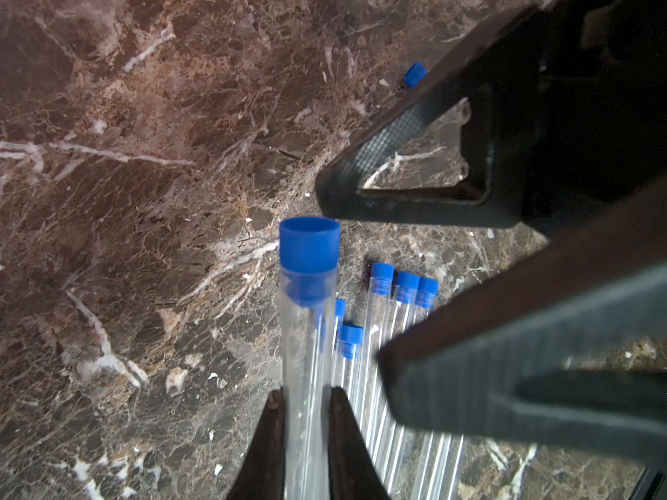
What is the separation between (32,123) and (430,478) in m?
0.35

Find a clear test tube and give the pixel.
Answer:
(304, 345)

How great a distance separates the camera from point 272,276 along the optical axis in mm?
193

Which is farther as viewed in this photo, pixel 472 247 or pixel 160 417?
pixel 472 247

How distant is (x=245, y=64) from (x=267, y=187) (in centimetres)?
8.8

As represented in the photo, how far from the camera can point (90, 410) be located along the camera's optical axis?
15.2 centimetres

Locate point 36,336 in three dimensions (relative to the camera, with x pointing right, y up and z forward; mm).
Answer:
(-175, -48, 146)

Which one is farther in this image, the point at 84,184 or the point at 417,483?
the point at 417,483

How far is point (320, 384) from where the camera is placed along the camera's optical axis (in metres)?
0.09

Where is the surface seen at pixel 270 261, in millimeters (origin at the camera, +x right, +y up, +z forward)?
(-45, -7, 193)

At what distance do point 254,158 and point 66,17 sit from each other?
0.15 metres

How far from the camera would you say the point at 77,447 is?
149 millimetres

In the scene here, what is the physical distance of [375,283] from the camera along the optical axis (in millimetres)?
205

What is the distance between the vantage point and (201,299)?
6.97 inches

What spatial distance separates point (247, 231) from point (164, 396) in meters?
0.11

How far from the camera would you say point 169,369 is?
0.17m

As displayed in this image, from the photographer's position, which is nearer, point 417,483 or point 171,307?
point 171,307

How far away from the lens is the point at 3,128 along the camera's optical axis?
14.7 centimetres

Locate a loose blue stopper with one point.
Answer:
[415,74]
